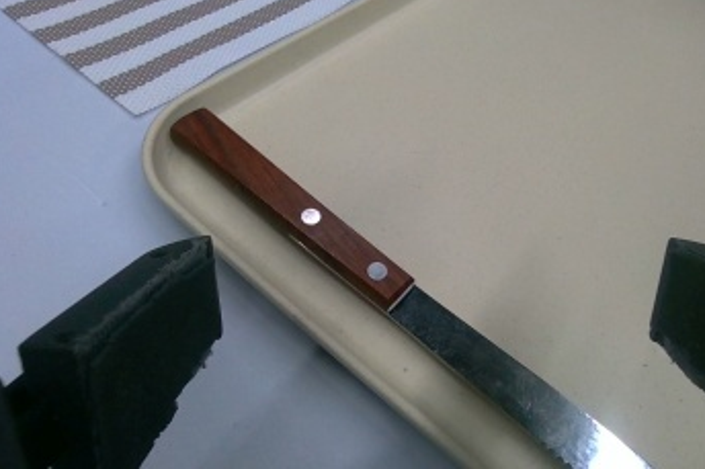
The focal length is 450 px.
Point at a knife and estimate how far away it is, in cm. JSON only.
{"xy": [574, 437], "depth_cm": 11.8}
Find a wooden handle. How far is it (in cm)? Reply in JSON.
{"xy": [201, 132], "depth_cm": 15.2}
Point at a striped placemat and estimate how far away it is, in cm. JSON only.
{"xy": [146, 33], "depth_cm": 19.6}
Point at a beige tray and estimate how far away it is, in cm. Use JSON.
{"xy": [531, 123], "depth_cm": 19.5}
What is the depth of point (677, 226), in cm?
17.4
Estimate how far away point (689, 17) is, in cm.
27.3
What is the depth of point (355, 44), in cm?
20.8
